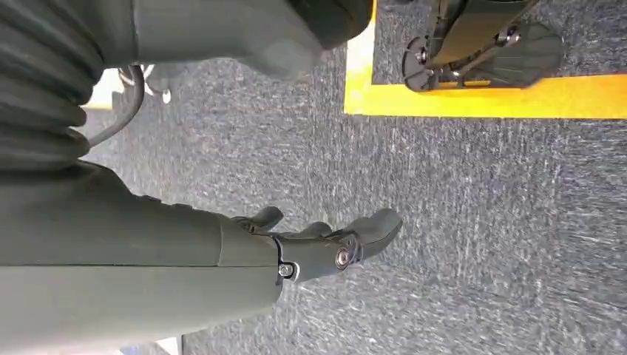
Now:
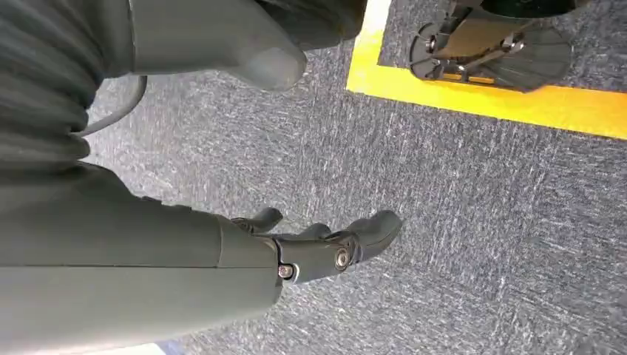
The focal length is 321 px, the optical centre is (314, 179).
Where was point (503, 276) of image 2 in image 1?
[539, 279]
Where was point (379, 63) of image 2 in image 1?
[373, 82]
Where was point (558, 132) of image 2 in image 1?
[565, 121]
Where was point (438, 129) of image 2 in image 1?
[442, 138]
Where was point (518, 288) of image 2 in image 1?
[557, 289]
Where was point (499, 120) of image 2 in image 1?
[503, 120]
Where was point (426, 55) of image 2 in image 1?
[419, 67]
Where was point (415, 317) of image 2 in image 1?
[453, 337]
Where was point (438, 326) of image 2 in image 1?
[478, 343]
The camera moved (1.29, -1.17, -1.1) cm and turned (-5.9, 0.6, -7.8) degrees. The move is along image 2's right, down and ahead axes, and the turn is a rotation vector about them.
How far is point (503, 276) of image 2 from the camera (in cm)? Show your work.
Same point in image 1: (539, 279)
Lens distortion: small
Corrected for the turn = (539, 279) rotated by (5.9, -0.6, 7.8) degrees = (514, 271)
Disparity in x = 514 − 503 = 11 px
Pixels from centre = 514 − 314 = 200 px
Depth = (focal length × move right − pixels from centre × move ahead) / disparity = (321 × 1.29 − 200 × (-1.1)) / 11 = (414.09 − (-220)) / 11 = 634.09 / 11 = 57.6 cm
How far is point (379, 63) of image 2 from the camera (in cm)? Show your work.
Same point in image 1: (373, 82)
Lens distortion: small
Corrected for the turn = (373, 82) rotated by (5.9, -0.6, 7.8) degrees = (387, 54)
Disparity in y = 54 − 63 = -9 px, too small to triangulate
Depth ≈ 66.2 cm
